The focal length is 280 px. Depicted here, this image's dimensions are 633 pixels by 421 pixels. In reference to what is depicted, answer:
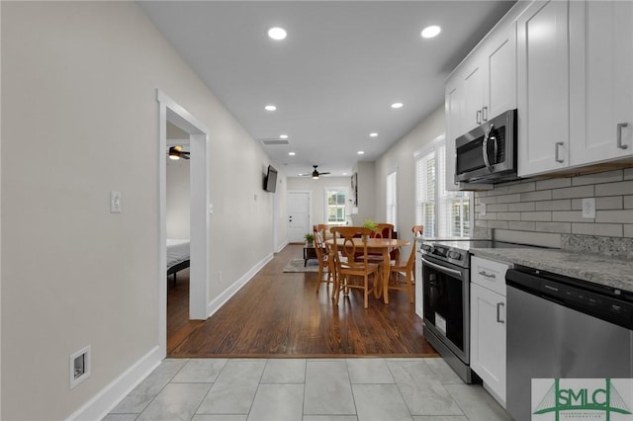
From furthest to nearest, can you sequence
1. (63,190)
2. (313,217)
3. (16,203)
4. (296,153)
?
(313,217)
(296,153)
(63,190)
(16,203)

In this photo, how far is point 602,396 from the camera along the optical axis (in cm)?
103

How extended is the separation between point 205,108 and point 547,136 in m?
3.05

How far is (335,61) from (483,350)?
2562 millimetres

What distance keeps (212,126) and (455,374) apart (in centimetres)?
337

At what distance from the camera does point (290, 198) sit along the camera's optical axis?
10.7 meters

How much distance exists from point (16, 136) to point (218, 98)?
2556mm

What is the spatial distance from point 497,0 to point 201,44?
2.24 metres

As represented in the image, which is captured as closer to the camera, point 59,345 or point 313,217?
point 59,345

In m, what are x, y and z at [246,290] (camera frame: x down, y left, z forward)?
(1.21, 1.06, 4.32)

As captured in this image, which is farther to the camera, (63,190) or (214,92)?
(214,92)

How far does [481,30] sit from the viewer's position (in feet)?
7.23

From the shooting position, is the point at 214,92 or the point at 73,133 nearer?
the point at 73,133

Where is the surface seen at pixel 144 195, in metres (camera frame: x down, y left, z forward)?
(-0.11, 1.25, 2.06)

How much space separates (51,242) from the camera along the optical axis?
1.34 m

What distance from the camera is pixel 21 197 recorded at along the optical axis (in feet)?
3.96

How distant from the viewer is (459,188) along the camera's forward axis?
2.63m

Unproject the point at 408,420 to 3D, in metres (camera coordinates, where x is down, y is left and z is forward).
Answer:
(1.18, -0.52, 1.60)

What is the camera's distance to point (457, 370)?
79.5 inches

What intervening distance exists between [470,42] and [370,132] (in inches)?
106

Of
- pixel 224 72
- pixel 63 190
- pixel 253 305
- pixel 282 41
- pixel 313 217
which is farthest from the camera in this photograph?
pixel 313 217

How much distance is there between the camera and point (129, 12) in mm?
1893

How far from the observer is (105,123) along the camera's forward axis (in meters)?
1.69
